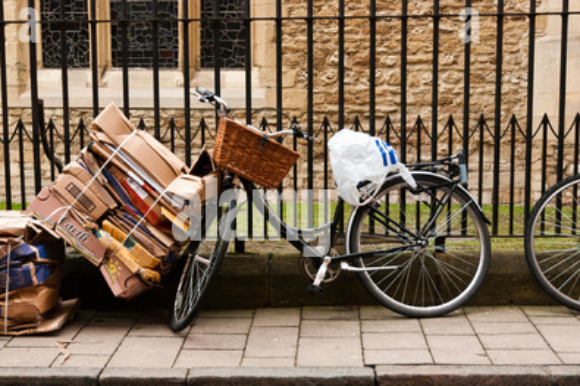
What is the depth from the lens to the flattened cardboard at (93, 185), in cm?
535.2
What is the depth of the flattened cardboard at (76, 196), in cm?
534.4
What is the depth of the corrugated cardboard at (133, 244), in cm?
531.2
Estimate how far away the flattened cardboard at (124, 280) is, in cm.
533.2
